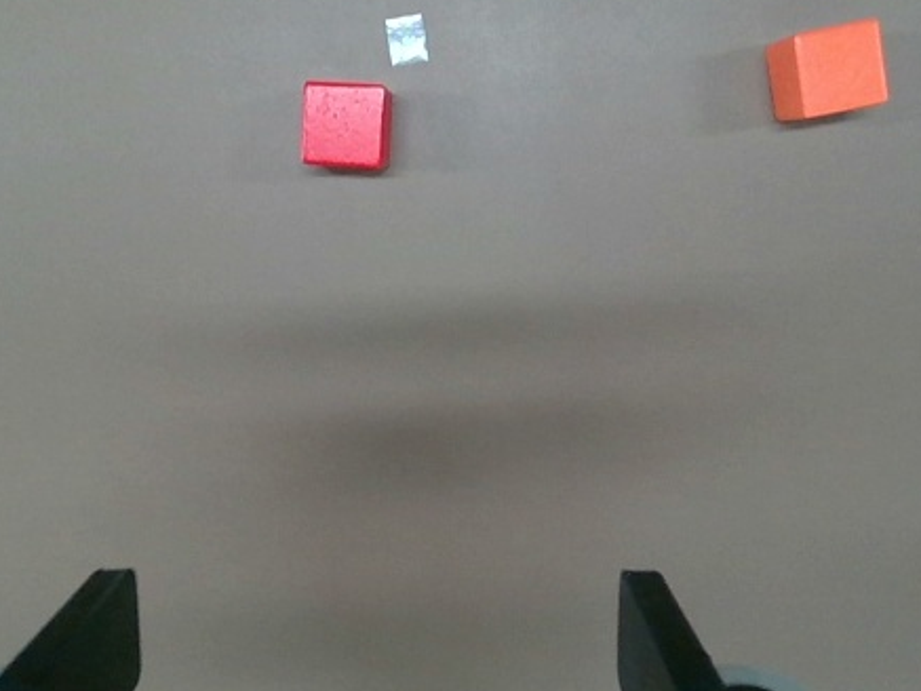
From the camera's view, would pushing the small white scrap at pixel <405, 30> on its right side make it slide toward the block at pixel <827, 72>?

No

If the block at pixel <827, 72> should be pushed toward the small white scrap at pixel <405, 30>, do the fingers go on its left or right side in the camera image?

Right

